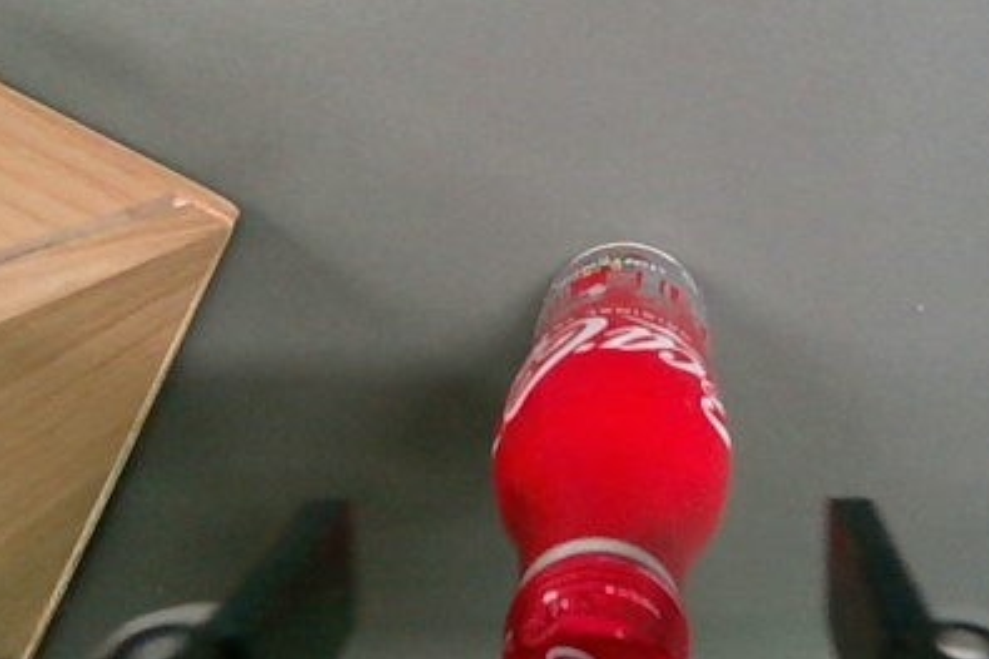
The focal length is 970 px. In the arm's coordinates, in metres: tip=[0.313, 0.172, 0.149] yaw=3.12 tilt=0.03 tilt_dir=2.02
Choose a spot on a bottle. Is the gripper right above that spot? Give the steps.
Bottle: pixel (612, 449)
Spot straight below the gripper: (577, 530)
Error right in the picture: about 0.005 m
Error up in the picture: about 0.001 m
Picture right, in the arm's axes = (cos(yaw), sin(yaw)) = (cos(3.12), sin(3.12)) = (-1.000, 0.022)
Picture up, in the arm's axes = (-sin(yaw), cos(yaw)) = (-0.022, -1.000)
Move = error right * picture right + error up * picture up = 0.005 * (-1.000, 0.022) + 0.001 * (-0.022, -1.000) = (-0.005, -0.001) m
New position = tip + move = (0.313, 0.172) + (-0.005, -0.001) = (0.308, 0.171) m
Distance to move = sqrt((-0.005)^2 + (-0.001)^2) = 0.005 m
Lined up (within 0.02 m)? 0.005 < 0.02, so yes
